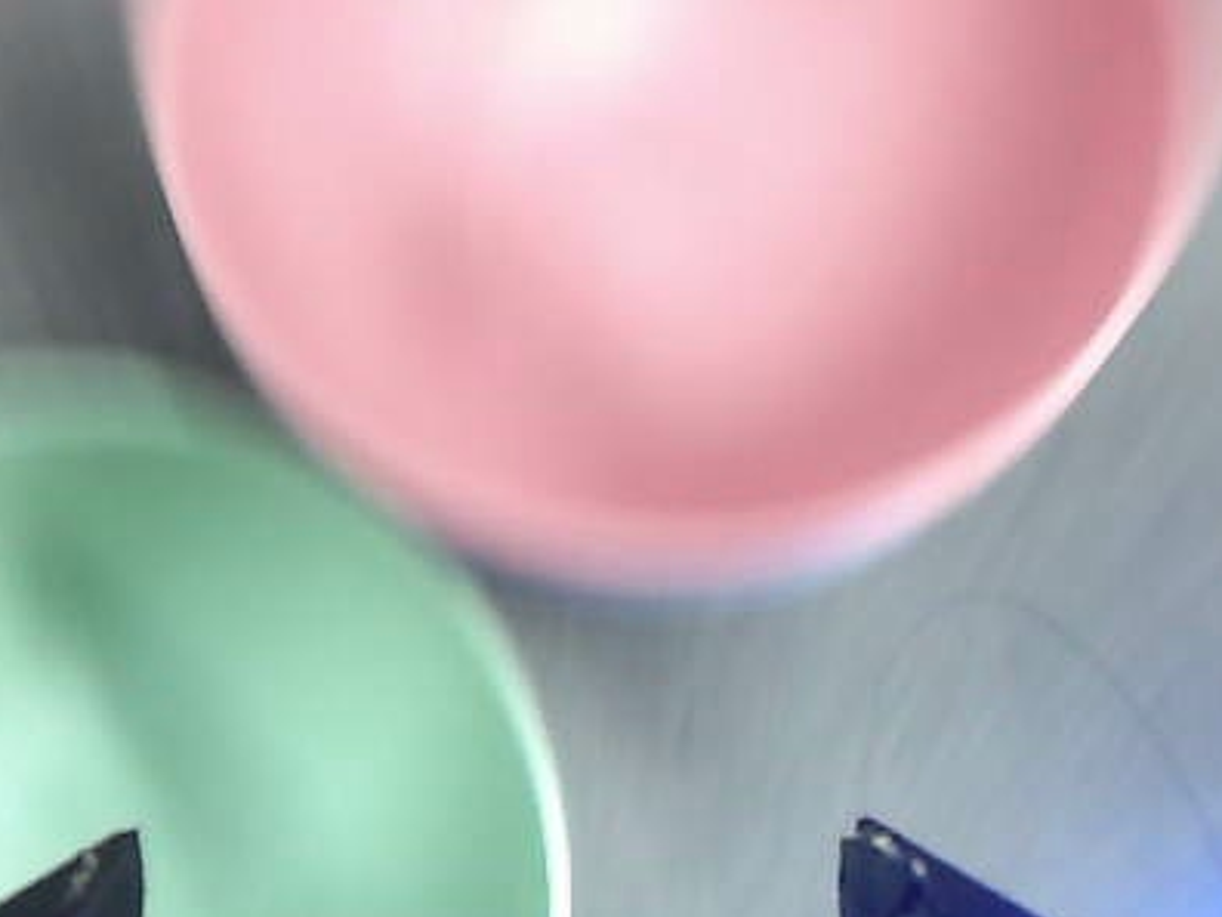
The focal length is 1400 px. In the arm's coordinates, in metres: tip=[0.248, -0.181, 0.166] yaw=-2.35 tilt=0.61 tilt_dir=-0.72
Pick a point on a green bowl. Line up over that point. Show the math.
Green bowl: at (16, 609)
Where the gripper would land: (519, 900)
Error right in the image ≈ -0.094 m
Error up in the image ≈ 0.055 m
Image right, in the arm's axes = (cos(yaw), sin(yaw)) = (cos(-2.35), sin(-2.35)) = (-0.703, -0.711)
Image up, in the arm's axes = (-sin(yaw), cos(yaw)) = (0.711, -0.703)
Move = error right * image right + error up * image up = -0.094 * (-0.703, -0.711) + 0.055 * (0.711, -0.703) = (0.105, 0.028) m
Target = tip + move = (0.248, -0.181) + (0.105, 0.028) = (0.353, -0.153) m
Distance to move = sqrt(0.105^2 + 0.028^2) = 0.109 m
Lined up before the move (within 0.02 m)? 0.109 >= 0.02, so no
